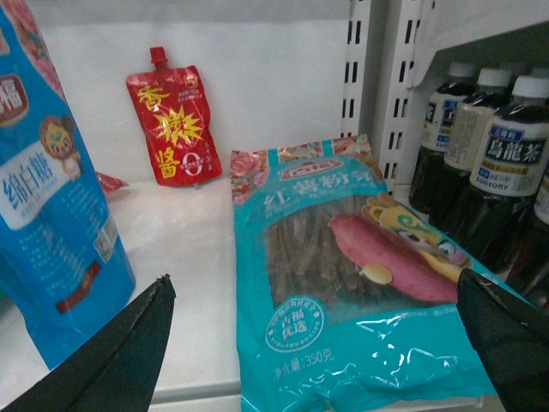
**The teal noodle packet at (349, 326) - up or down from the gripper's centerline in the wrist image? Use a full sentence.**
The gripper, to aim squarely at the teal noodle packet at (349, 326), must move in the image down.

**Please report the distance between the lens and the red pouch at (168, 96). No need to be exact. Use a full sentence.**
The red pouch at (168, 96) appears at a camera distance of 17 inches.

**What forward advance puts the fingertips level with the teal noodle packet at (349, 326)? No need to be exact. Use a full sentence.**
The approach depth from the fingertips to the teal noodle packet at (349, 326) is about 3 inches.

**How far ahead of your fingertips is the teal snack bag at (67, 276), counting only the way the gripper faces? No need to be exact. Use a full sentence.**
Measured along the approach axis, the fingertips are short of the teal snack bag at (67, 276) by 4 inches.

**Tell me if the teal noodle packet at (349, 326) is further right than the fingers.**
yes

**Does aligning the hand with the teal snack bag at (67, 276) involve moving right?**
no

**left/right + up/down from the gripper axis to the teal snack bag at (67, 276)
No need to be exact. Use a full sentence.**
It's 6 inches to the left and 3 inches down in the gripper's frame.

